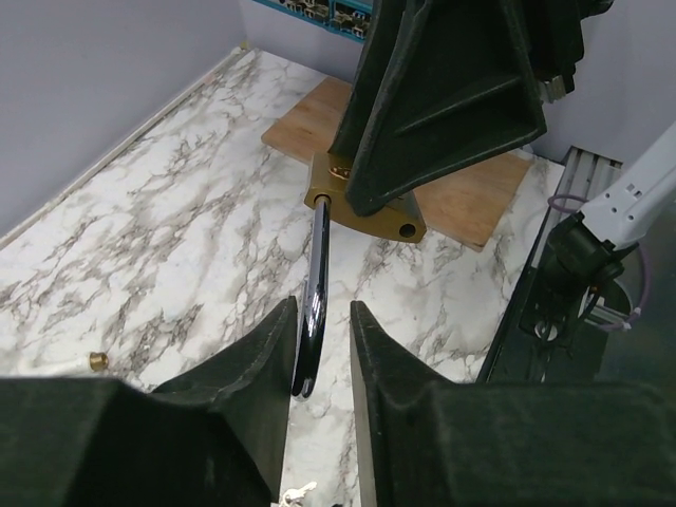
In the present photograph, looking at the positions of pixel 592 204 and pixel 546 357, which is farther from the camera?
pixel 546 357

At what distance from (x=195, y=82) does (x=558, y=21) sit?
0.864 metres

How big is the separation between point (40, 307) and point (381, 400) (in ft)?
2.226

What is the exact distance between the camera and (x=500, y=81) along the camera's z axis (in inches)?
5.80

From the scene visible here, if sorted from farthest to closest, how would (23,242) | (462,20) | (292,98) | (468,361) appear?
(292,98) → (23,242) → (468,361) → (462,20)

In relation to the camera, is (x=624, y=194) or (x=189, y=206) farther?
(x=189, y=206)

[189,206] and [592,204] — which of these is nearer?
[592,204]

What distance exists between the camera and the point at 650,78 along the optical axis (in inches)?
24.60

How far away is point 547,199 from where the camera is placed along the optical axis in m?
0.708

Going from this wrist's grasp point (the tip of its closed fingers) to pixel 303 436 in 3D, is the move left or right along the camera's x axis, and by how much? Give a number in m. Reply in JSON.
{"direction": "left", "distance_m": 0.039}

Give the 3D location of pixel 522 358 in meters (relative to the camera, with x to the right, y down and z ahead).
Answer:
(0.245, 0.135, 0.555)

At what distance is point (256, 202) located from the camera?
0.692m

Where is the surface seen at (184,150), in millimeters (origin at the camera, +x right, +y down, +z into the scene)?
(-287, -198, 756)

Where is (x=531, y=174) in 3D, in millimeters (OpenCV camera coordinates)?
(343, -150, 738)

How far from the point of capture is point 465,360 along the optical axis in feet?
1.816

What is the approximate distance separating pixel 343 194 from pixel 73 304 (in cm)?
56.9

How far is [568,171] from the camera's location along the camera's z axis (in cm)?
74.4

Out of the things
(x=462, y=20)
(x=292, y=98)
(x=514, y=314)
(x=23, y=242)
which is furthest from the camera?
(x=292, y=98)

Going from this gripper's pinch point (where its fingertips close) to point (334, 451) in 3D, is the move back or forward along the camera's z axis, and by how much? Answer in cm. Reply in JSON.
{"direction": "forward", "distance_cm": 34.2}

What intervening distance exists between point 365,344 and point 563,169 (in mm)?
781

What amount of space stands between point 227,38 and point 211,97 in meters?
0.169

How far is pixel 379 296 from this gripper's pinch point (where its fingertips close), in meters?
0.460

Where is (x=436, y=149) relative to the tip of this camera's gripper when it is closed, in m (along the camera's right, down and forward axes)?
(0.045, -0.063, 0.017)

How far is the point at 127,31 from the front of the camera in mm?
688

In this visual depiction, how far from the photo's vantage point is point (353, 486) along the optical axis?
0.472m

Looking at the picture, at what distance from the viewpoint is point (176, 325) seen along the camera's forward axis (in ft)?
1.879

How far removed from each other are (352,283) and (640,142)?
1.837 feet
